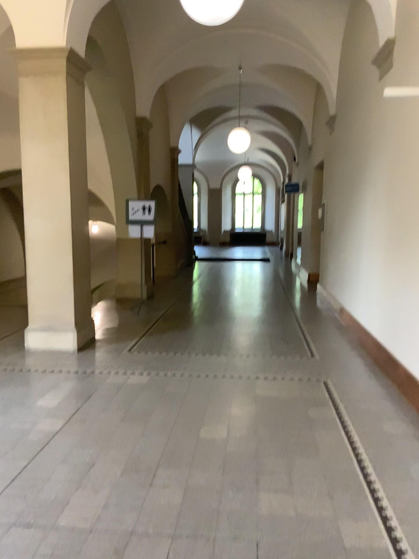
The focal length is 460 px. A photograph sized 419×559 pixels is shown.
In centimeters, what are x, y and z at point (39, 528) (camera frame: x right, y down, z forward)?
(-85, 128, 234)

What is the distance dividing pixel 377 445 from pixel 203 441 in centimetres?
123

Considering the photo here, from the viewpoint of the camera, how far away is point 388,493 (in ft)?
8.84

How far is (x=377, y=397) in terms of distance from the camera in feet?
13.6

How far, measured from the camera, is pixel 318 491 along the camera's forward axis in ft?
8.87

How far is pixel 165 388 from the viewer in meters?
4.38

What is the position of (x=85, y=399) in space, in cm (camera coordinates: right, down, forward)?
(-108, 111, 408)

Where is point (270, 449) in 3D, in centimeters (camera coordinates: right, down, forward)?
(43, 122, 320)

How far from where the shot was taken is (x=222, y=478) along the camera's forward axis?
283cm

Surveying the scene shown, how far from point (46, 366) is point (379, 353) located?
3442 millimetres

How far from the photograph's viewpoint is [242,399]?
162 inches

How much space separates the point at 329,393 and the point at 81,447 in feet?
7.47

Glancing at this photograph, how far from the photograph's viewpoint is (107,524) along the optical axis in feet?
7.81

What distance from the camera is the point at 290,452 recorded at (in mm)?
3180

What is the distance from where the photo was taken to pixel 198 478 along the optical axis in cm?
283
